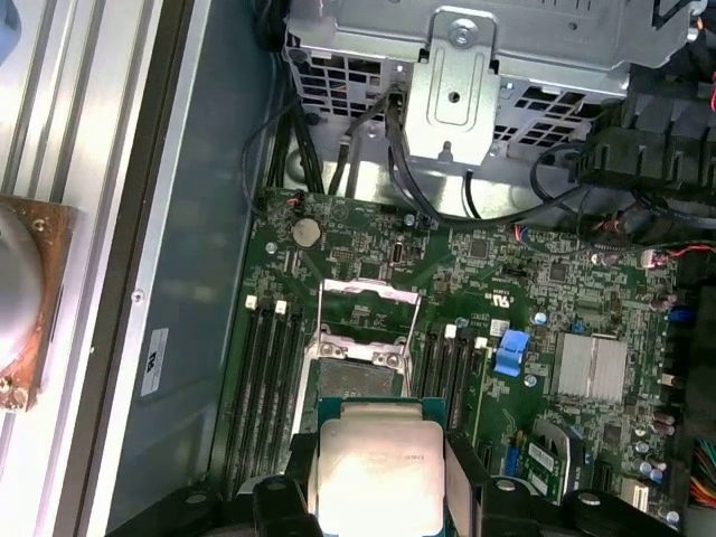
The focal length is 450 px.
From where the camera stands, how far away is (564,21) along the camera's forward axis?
24.3 cm

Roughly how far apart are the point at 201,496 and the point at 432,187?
0.904 ft

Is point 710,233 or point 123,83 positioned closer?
point 710,233

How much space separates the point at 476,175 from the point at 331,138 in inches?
4.47

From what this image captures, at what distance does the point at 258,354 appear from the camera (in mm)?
307

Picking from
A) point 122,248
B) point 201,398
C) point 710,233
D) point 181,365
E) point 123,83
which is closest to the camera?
point 122,248

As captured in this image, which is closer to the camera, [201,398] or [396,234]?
[201,398]

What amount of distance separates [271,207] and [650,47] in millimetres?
237

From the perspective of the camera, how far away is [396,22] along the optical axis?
24.5 cm

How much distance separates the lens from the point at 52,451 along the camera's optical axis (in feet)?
1.075

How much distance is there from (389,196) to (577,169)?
0.127 meters

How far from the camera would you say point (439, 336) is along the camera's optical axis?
304mm

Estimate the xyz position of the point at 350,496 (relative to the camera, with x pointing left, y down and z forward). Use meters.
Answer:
(0.002, 0.075, 0.148)

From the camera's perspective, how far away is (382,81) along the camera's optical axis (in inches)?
10.66

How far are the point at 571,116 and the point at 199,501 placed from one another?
287mm

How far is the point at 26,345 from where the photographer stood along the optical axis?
1.062ft

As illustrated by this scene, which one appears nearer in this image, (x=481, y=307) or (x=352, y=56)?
(x=352, y=56)

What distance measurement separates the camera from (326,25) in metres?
0.247

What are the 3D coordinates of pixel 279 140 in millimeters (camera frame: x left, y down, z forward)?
(58, -101, 338)

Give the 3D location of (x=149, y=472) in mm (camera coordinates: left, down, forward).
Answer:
(102, 99, 217)

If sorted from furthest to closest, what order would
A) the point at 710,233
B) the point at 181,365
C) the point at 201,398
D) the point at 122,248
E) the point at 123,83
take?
1. the point at 123,83
2. the point at 710,233
3. the point at 201,398
4. the point at 181,365
5. the point at 122,248

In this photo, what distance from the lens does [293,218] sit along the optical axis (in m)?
0.319

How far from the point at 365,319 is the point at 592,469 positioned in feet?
0.604
